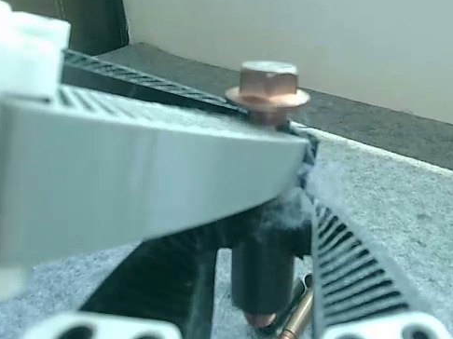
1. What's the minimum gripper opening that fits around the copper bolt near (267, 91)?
16 millimetres
